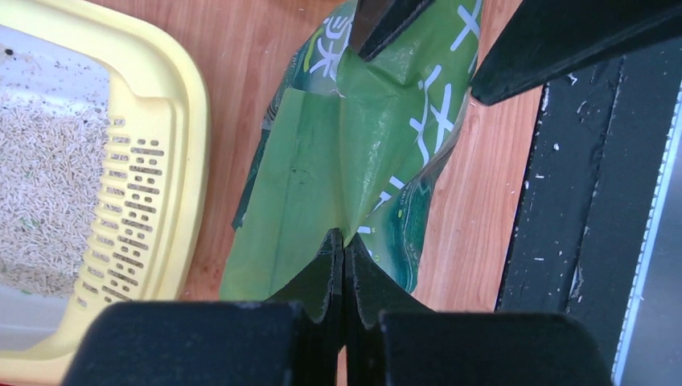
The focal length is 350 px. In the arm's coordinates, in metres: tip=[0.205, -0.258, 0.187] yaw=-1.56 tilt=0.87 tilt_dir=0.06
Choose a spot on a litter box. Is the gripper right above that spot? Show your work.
Litter box: pixel (119, 84)
Where the gripper would land: (354, 210)
Gap right in the picture ≈ -0.156 m
Gap up in the picture ≈ 0.088 m
Picture right, in the arm's axes = (cos(yaw), sin(yaw)) = (cos(-1.56), sin(-1.56)) = (0.011, -1.000)
Picture up, in the arm's axes = (-sin(yaw), cos(yaw)) = (1.000, 0.011)
Move = gap right * picture right + gap up * picture up = -0.156 * (0.011, -1.000) + 0.088 * (1.000, 0.011) = (0.086, 0.157) m
New position = tip + move = (0.205, -0.258) + (0.086, 0.157) = (0.291, -0.101) m
Length of the move = sqrt(0.086^2 + 0.157^2) = 0.179 m
Lined up (within 0.02 m)? 0.179 >= 0.02, so no
